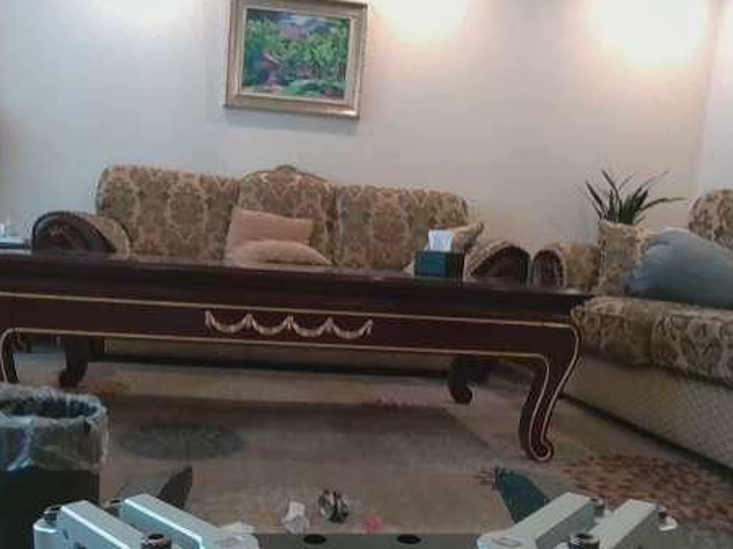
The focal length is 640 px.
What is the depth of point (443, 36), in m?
3.782
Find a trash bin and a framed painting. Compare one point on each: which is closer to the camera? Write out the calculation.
Trash bin: pixel (31, 440), depth ≈ 101.5 cm
Framed painting: pixel (295, 46), depth ≈ 370.0 cm
Depths: 101.5 < 370.0
Closer to the camera: trash bin
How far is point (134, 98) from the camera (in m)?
3.657
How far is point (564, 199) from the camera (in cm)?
396.3
